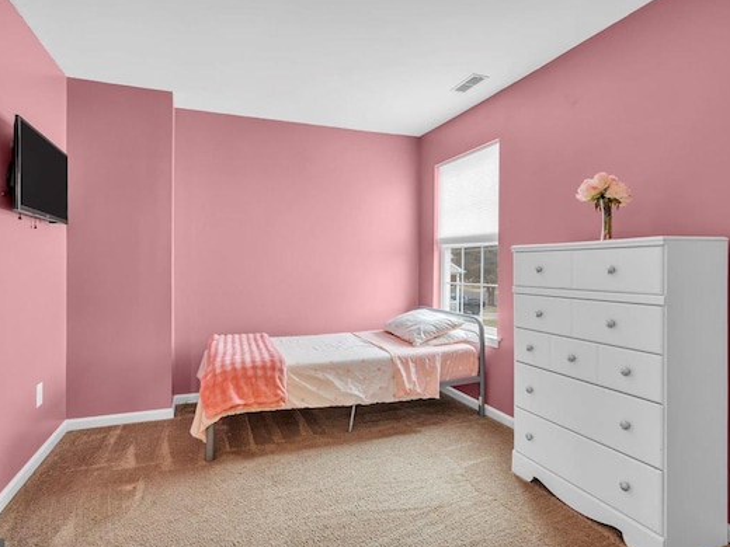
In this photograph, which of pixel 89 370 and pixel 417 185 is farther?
pixel 417 185

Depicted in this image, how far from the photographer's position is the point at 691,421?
191cm

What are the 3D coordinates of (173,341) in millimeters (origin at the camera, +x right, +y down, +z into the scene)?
(-1764, 624, 3827)

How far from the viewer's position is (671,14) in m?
2.28

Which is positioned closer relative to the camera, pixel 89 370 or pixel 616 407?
pixel 616 407

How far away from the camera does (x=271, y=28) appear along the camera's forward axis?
8.53 feet

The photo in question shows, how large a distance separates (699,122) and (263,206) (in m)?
3.46

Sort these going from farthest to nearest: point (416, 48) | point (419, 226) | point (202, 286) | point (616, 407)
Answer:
point (419, 226)
point (202, 286)
point (416, 48)
point (616, 407)

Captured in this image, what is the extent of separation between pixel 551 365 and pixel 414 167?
121 inches

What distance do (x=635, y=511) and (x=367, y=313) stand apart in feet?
10.1

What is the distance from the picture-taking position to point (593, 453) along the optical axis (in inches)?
84.2

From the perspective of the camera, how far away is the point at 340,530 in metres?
2.09

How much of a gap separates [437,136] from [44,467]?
4352mm

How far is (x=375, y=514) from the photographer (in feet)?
7.33

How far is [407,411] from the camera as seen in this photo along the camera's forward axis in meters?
3.78

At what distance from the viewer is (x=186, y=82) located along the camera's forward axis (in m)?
3.35

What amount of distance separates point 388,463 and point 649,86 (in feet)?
9.09

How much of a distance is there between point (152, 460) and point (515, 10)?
3.61 m

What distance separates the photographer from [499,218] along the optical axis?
362 cm

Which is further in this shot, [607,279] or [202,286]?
[202,286]

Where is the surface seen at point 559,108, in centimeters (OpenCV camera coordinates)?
(137, -117, 300)

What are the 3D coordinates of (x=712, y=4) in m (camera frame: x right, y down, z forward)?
(1.72, -1.34, 2.11)

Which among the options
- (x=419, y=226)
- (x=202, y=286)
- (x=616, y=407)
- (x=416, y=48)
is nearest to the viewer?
(x=616, y=407)
